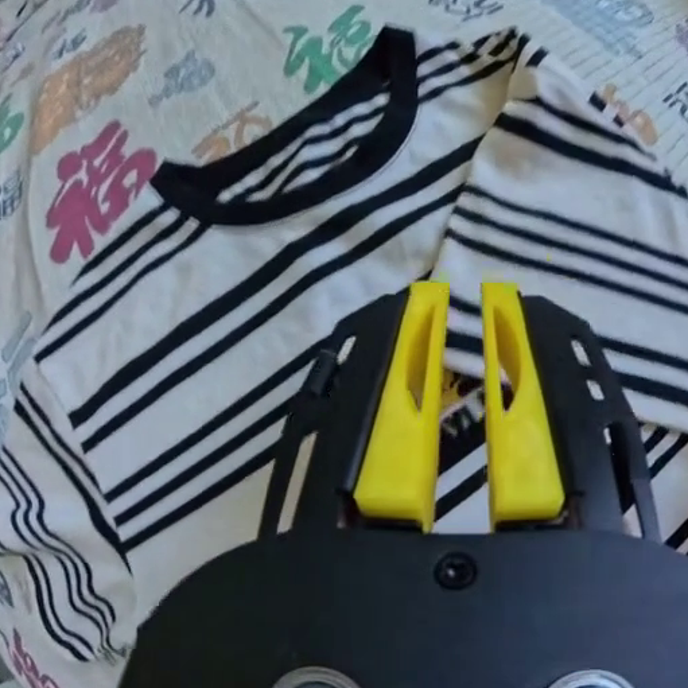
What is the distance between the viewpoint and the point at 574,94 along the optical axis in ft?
0.602

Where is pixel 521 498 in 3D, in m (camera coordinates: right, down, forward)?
(0.030, 0.029, 0.061)

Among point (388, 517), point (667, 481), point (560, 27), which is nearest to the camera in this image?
point (388, 517)

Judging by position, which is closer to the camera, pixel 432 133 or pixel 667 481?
pixel 667 481

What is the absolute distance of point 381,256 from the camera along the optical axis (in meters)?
0.219

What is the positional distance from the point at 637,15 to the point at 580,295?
34.1 centimetres

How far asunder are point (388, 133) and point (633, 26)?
29.5 centimetres

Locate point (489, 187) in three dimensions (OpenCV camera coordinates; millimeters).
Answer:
(87, -97, 208)

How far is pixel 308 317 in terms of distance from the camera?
223 millimetres

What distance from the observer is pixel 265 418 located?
222 mm

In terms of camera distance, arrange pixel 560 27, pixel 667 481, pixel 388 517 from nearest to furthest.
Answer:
pixel 388 517 → pixel 667 481 → pixel 560 27

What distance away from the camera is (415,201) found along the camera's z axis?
218mm

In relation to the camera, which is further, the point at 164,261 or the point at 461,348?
the point at 164,261

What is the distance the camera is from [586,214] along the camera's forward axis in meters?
0.194

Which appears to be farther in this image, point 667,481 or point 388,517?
point 667,481

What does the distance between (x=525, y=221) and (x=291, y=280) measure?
148 mm

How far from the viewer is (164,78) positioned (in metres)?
0.290

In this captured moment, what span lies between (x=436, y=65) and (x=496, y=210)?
0.126m

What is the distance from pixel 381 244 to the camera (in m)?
0.219

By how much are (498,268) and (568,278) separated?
4.4 cm

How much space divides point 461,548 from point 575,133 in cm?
25.0

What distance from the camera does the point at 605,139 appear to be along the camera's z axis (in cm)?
18.1

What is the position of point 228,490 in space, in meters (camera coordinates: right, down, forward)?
(-0.072, 0.087, 0.223)
